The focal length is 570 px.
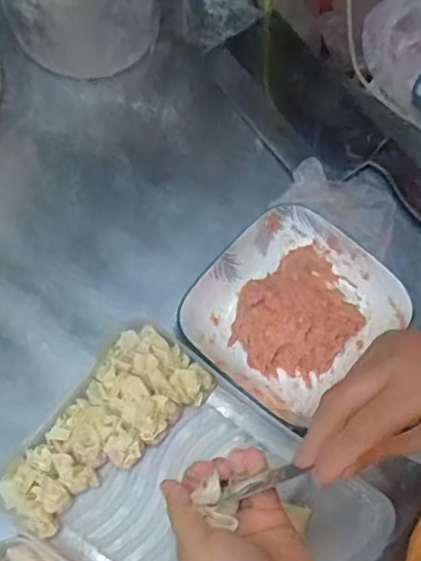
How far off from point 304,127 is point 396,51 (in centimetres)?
16.6

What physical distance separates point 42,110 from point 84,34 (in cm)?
9.2

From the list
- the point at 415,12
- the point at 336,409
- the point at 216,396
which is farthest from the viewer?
the point at 415,12

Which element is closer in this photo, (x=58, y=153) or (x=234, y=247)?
(x=234, y=247)

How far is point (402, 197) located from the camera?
609 mm

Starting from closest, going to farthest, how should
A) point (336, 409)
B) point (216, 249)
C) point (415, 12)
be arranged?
point (336, 409)
point (216, 249)
point (415, 12)

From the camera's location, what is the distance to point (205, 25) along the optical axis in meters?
0.69

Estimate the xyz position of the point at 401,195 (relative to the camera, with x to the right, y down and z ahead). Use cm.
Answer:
(19.4, -7.8, 60.9)

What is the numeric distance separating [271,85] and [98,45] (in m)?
0.18

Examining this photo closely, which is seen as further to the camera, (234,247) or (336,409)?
(234,247)

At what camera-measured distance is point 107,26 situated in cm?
61.7

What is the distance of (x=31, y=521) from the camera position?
0.46m

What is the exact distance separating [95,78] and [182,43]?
99mm

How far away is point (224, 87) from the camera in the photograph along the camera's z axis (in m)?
0.67

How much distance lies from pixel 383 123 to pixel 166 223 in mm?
249

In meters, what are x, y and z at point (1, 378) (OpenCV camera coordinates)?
(-0.196, 0.096, 0.539)

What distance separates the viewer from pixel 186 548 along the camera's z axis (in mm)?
323

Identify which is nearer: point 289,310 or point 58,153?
point 289,310

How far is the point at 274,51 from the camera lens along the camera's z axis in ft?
2.20

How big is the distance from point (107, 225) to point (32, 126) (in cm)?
13.8

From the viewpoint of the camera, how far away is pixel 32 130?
654 mm

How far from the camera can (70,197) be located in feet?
2.03

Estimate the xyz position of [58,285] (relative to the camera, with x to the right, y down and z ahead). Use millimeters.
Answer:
(-146, 11, 576)
